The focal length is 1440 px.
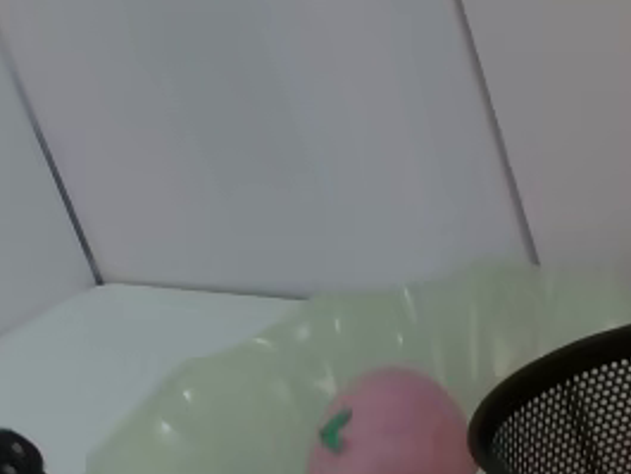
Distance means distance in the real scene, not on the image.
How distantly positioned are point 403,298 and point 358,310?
1.9 centimetres

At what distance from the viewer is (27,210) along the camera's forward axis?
926 mm

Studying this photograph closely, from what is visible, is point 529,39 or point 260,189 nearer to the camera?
point 529,39

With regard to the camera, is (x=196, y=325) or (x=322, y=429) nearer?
(x=322, y=429)

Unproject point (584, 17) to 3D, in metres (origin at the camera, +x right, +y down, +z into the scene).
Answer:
(0.102, -0.084, 0.576)

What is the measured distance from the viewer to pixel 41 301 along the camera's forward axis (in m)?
0.937

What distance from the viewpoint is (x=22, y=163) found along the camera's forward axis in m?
0.921

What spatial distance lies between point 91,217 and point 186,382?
372 millimetres

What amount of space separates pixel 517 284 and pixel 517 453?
20.8cm

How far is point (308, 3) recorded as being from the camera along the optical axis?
2.246 ft

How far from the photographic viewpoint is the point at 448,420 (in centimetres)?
51.8

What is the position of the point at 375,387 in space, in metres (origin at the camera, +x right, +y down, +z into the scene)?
(0.022, 0.055, 0.525)

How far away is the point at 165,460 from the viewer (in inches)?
21.45

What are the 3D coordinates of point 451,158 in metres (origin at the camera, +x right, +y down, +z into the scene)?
(0.061, -0.035, 0.664)

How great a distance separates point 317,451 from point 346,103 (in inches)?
8.78

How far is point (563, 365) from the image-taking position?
379 mm

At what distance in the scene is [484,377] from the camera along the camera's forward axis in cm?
56.8

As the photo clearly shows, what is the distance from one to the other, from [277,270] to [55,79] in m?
0.195

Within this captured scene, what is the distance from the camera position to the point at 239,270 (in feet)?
2.724

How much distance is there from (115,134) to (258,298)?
0.135m

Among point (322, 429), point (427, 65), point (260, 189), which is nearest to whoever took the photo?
point (322, 429)

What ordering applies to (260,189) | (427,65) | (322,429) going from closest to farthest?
(322,429), (427,65), (260,189)
